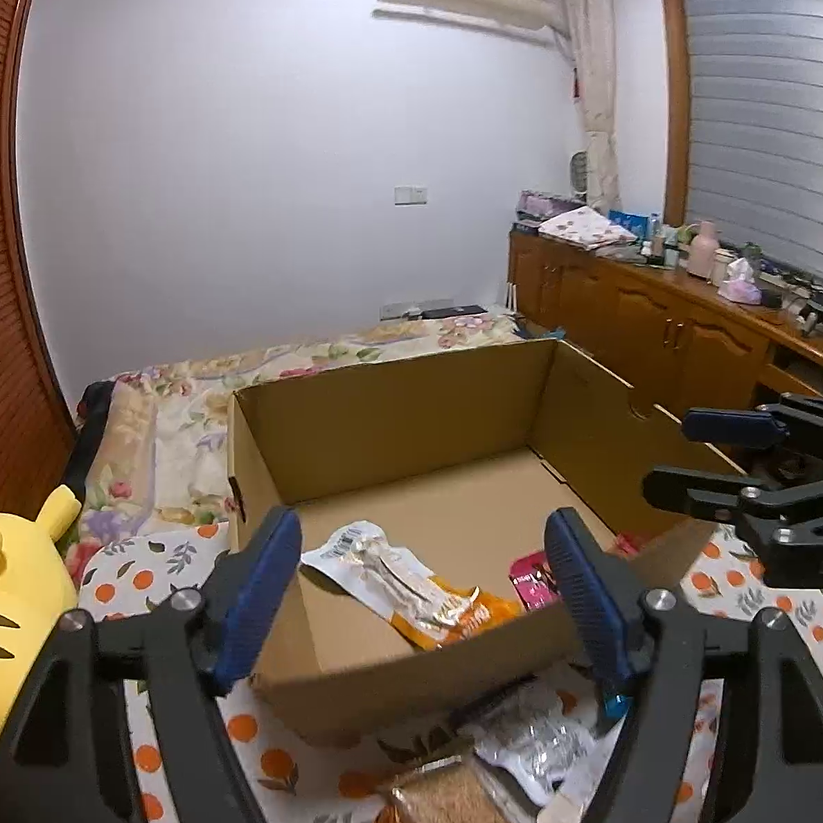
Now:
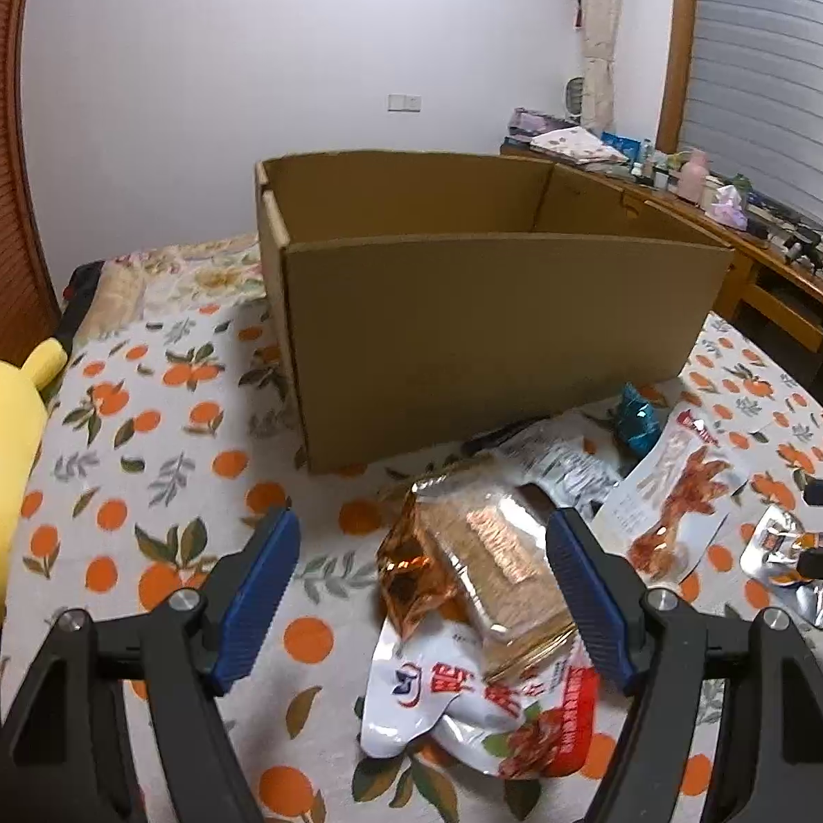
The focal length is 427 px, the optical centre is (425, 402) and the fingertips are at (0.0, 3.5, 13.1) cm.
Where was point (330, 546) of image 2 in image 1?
[331, 806]
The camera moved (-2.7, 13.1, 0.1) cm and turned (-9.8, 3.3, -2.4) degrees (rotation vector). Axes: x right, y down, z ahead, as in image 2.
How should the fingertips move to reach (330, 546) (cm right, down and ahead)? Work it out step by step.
Same point in image 1: (331, 806)
Lens distortion: too large to triangulate
Estimated depth: about 18.4 cm
Right of the camera: about -4.4 cm
Down from the camera: about 6.6 cm
From the fingertips = (right, down, depth) - fingertips = (-4.4, 6.6, 18.4) - (0.0, 3.5, 13.1) = (-4.4, 3.1, 5.3) cm
Is that point where the fingertips would close? no
